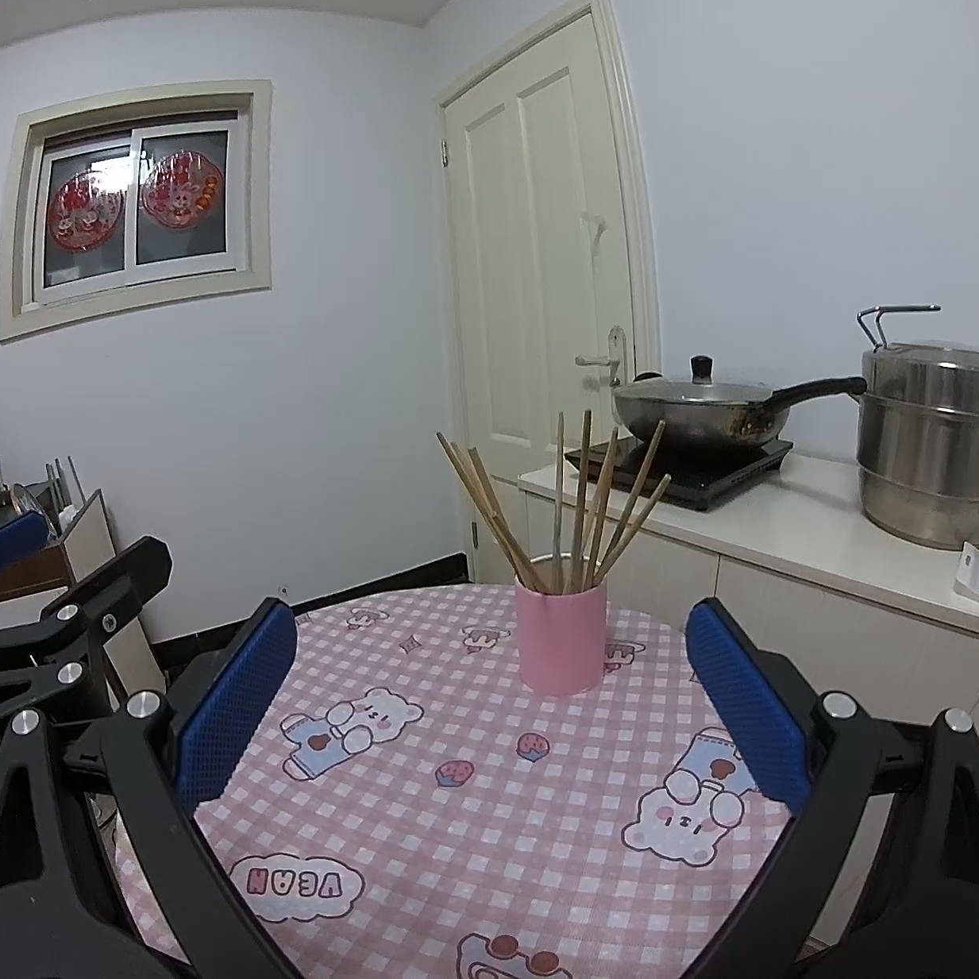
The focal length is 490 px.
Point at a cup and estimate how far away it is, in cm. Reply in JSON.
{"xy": [560, 633], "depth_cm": 38.6}
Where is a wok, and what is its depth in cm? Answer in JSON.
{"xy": [706, 418], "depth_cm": 66.2}
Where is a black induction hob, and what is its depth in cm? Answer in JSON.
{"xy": [706, 479], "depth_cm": 63.5}
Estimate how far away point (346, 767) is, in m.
0.324
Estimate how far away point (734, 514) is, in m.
0.604
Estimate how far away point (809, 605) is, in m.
0.441
